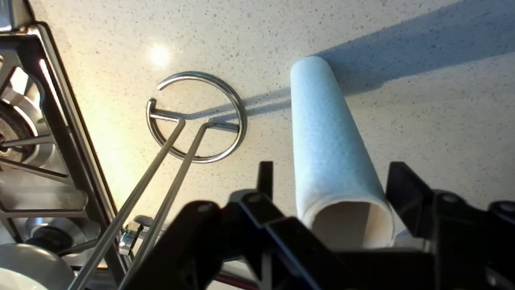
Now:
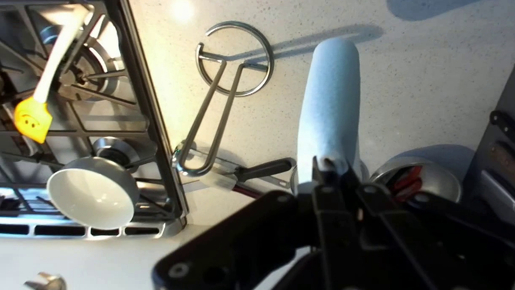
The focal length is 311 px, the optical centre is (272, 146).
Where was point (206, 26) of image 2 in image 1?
[159, 77]
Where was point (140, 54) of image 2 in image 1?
[74, 113]
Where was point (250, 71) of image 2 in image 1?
[218, 131]
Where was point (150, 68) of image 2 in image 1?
[90, 129]
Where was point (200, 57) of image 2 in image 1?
[151, 116]
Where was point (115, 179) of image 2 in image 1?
[40, 275]
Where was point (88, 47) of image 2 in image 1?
[11, 106]
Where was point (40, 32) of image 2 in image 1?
out of view
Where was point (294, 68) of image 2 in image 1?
[272, 126]
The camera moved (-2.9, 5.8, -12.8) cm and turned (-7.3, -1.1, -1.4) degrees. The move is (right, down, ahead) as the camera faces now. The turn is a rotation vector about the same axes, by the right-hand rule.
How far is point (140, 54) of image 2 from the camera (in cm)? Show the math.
In image 1: (74, 113)
Lens distortion: small
Without the rotation = (74, 113) rotated by (7.3, 1.1, 1.4) degrees = (79, 68)
Disparity in x = 79 − 140 = -61 px
Pixels from centre = 79 − 272 = -193 px
Depth = (focal length × move right − pixels from centre × move ahead) ÷ disparity = (311 × (-2.9) − (-193) × (-12.8)) ÷ (-61) = (-901.9 − 2470.4) ÷ (-61) = -3372.3 ÷ (-61) = 55.3 cm
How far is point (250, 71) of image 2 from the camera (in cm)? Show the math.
In image 1: (218, 131)
Lens distortion: small
Without the rotation = (218, 131) rotated by (7.3, 1.1, 1.4) degrees = (224, 90)
Disparity in x = 224 − 250 = -26 px
Pixels from centre = 224 − 272 = -48 px
Depth = (focal length × move right − pixels from centre × move ahead) ÷ disparity = (311 × (-2.9) − (-48) × (-12.8)) ÷ (-26) = (-901.9 − 614.4) ÷ (-26) = -1516.3 ÷ (-26) = 58.3 cm
